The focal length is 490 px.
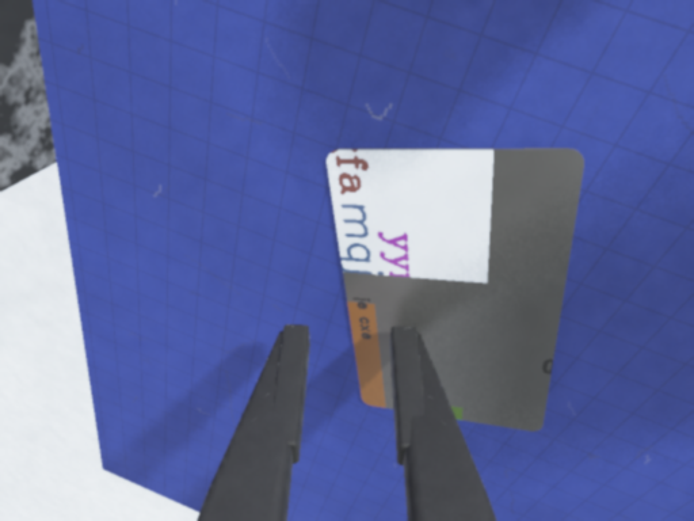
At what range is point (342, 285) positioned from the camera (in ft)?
0.44

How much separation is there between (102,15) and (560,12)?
0.10 metres

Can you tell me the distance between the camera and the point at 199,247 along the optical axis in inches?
5.54

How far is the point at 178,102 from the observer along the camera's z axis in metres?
0.12

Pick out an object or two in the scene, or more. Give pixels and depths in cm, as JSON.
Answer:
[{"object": "card", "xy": [458, 267], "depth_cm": 11.8}]

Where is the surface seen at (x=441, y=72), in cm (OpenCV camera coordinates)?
(1.8, -3.7, 9.5)

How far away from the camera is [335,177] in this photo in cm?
11.4

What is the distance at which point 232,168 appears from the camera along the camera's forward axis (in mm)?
122

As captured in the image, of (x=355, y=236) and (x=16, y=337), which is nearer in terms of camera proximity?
(x=355, y=236)

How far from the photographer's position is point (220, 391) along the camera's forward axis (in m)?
0.18

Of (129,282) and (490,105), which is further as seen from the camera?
(129,282)

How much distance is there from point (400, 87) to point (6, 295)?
1832 mm

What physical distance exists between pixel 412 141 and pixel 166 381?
0.14m

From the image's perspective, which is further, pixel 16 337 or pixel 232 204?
pixel 16 337

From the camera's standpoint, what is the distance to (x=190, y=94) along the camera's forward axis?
11.4cm

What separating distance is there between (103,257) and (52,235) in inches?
54.32

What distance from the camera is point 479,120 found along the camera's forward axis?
3.87 inches

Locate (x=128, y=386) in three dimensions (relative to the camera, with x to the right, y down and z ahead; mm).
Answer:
(-87, 50, 195)
